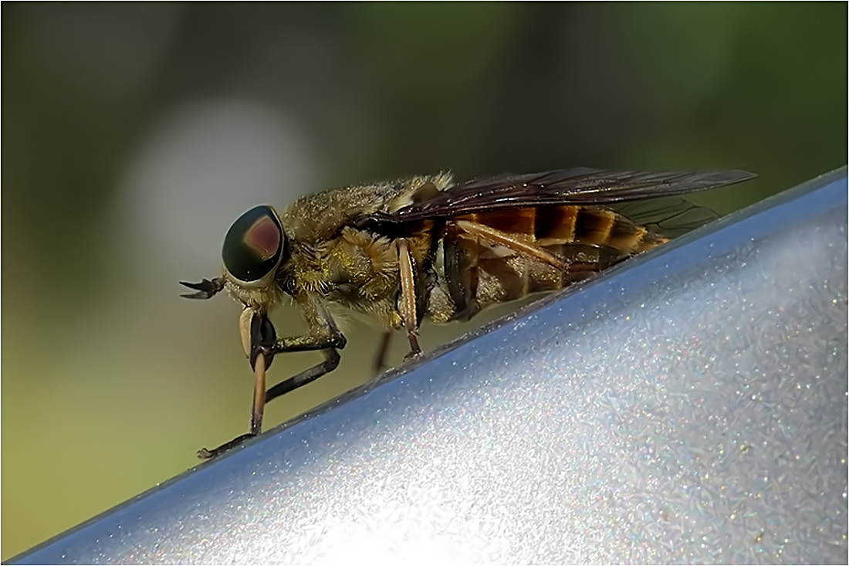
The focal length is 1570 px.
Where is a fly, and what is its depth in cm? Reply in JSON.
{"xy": [435, 252], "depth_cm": 6.3}
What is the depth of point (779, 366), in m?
0.035
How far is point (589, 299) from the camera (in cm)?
3.8
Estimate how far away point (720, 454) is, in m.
0.035
